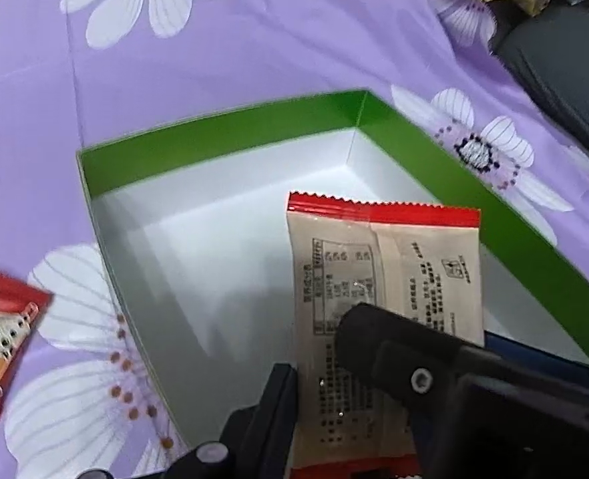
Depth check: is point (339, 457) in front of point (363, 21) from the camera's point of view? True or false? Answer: true
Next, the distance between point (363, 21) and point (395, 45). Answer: 53 millimeters
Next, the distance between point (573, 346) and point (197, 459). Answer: 213 millimeters
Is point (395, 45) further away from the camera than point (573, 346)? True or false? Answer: true
